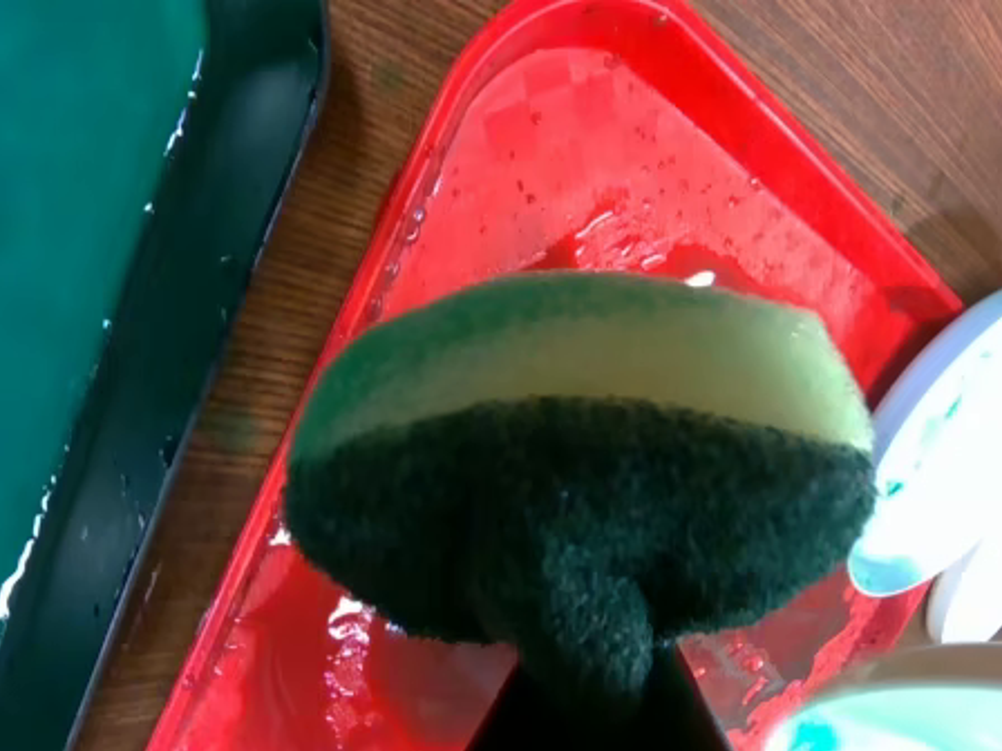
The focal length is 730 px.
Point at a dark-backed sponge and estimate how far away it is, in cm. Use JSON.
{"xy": [582, 481], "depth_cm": 7.0}
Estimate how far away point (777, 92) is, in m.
0.219
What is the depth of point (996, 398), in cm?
37.9
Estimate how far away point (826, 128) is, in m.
0.239
